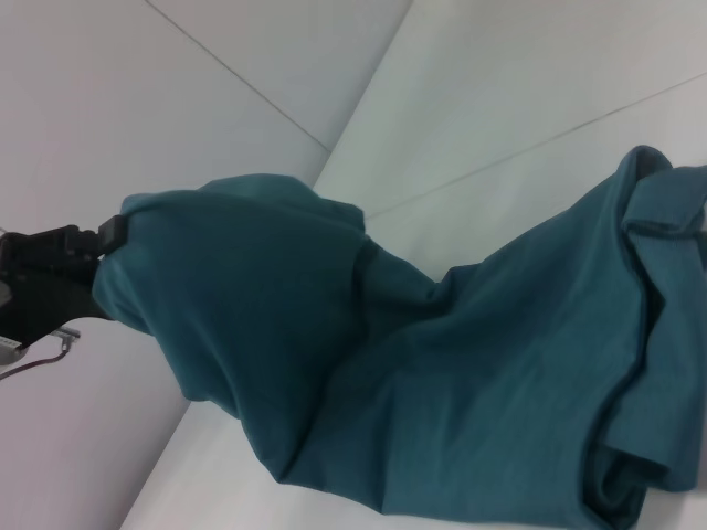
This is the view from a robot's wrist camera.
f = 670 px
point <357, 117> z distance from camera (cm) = 111.9
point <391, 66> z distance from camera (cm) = 112.3
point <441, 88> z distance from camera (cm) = 85.7
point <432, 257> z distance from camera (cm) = 60.1
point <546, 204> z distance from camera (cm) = 50.2
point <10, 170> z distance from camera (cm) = 88.0
